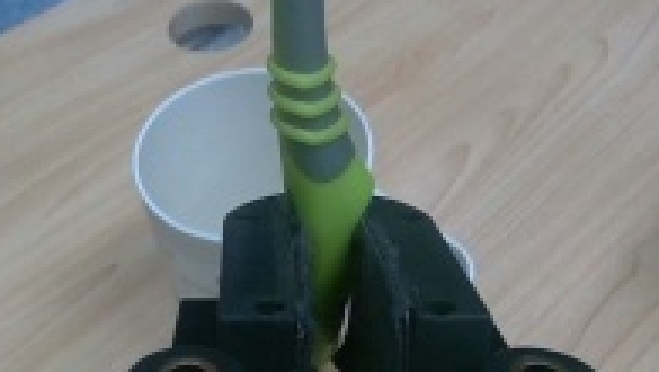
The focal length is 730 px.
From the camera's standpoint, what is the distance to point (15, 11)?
4.516ft

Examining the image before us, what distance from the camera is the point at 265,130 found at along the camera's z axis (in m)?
0.267

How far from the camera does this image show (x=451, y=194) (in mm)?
345

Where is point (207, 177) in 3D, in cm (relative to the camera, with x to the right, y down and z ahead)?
(-4.5, -0.3, 26.5)

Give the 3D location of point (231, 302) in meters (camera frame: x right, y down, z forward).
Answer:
(-0.011, 0.013, 0.081)

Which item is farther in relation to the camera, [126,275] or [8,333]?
[126,275]

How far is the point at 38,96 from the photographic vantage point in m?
0.385

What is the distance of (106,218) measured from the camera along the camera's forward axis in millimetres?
332

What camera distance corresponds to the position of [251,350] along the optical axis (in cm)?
7.8

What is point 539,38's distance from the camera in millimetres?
421

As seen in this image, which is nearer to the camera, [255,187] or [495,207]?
[255,187]

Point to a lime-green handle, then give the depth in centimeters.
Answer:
(315, 136), 9.5 centimeters

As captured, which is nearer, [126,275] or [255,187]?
[255,187]

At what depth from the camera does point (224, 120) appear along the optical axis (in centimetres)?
25.9

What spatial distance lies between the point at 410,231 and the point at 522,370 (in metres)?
0.027

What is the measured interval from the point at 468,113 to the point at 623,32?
0.112 metres

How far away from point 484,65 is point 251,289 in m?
0.342
